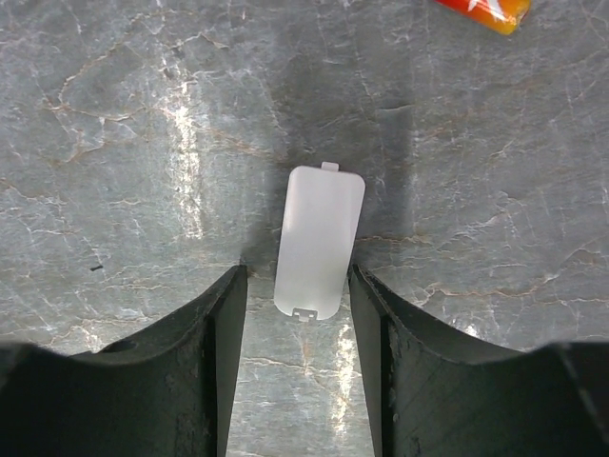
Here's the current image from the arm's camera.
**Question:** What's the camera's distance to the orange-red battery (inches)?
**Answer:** 4.1

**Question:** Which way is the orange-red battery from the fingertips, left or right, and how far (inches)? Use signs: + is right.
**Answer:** +2.3

